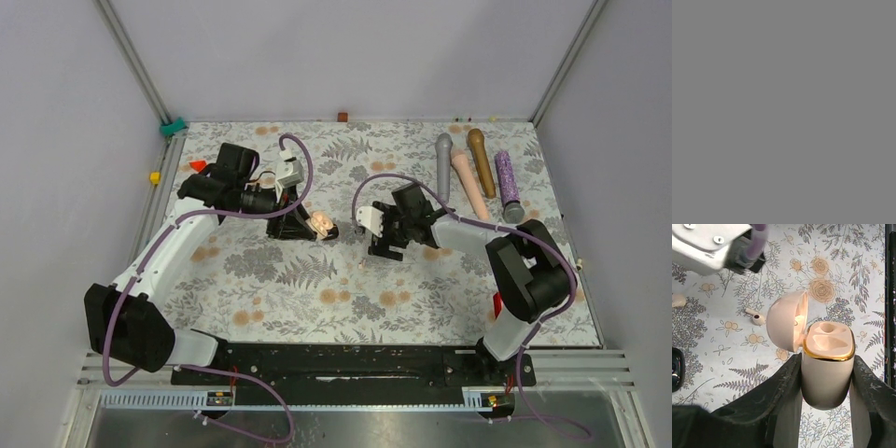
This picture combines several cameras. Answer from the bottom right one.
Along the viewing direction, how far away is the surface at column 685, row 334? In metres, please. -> 0.371 metres.
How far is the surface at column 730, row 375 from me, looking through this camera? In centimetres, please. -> 36.6 centimetres.
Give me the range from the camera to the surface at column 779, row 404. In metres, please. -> 0.083 metres.
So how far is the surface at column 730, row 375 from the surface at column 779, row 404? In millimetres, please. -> 291 millimetres.
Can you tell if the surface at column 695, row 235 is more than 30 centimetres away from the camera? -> No.
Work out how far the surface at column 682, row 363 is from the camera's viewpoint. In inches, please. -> 13.7 inches.
